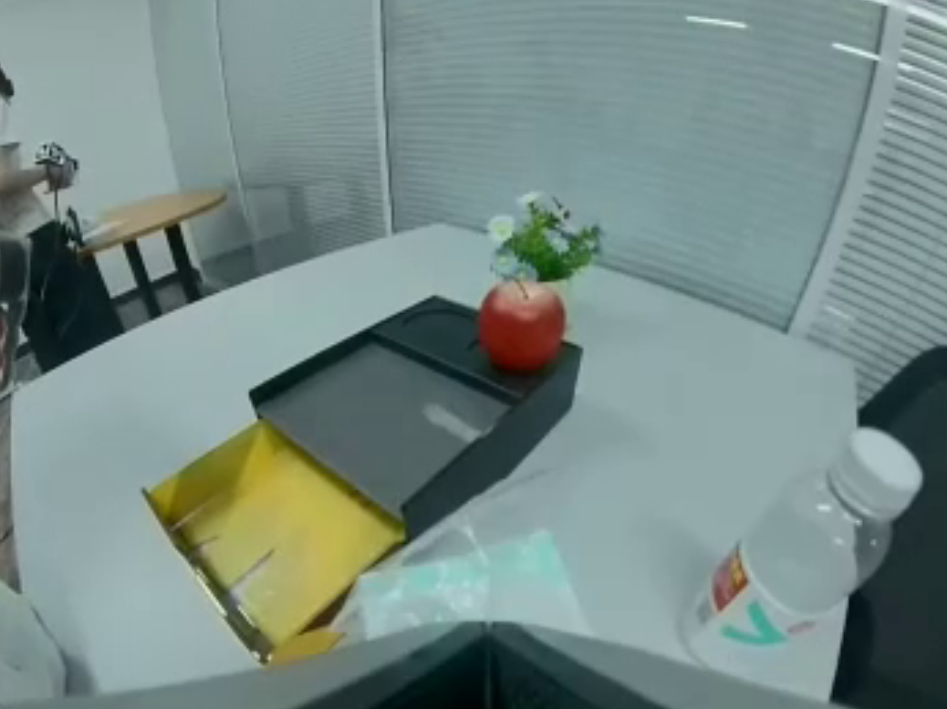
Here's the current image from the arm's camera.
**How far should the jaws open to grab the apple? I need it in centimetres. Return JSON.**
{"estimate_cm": 7.5}

